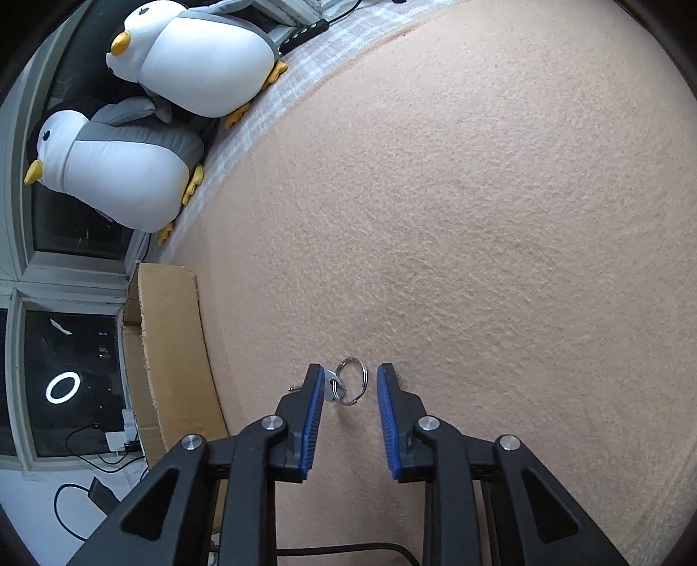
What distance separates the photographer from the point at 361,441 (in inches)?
5.19

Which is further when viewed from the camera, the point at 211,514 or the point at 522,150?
the point at 522,150

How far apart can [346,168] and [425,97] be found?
0.066 meters

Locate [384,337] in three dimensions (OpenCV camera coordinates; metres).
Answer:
(0.017, 0.017, 0.128)

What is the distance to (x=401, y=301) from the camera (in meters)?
0.124

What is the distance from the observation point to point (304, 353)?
0.157 metres

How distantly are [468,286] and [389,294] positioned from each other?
1.49 inches

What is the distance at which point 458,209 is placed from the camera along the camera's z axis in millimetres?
110

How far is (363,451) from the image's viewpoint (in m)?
0.131

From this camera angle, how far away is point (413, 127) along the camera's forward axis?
0.122 m

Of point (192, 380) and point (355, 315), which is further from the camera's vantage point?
point (192, 380)

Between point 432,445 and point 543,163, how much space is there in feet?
0.404

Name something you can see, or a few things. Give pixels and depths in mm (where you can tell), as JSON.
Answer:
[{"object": "box", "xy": [169, 348], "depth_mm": 187}, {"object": "ring", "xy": [346, 383]}]

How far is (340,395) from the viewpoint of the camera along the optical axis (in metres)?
0.139

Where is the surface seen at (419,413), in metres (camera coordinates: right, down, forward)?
(0.023, 0.037, 0.082)

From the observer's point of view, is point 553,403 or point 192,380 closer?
point 553,403

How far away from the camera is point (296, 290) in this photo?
0.162 meters

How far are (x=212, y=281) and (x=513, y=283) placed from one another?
23.3 centimetres
